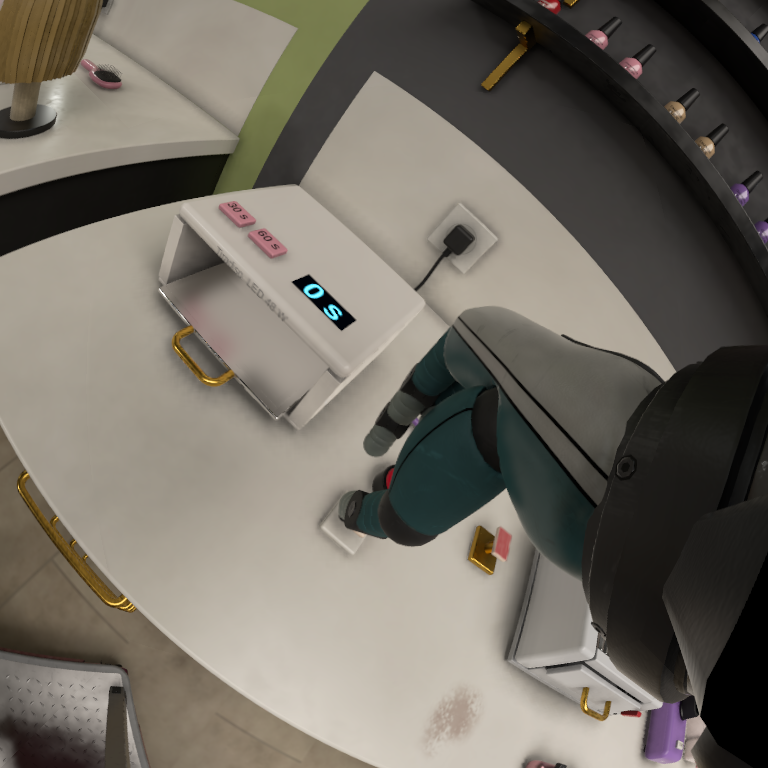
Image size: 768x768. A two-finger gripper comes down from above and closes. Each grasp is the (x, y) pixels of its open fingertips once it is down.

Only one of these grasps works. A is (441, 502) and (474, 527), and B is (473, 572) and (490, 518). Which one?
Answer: B

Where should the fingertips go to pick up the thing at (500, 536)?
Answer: [[484, 582], [488, 515]]

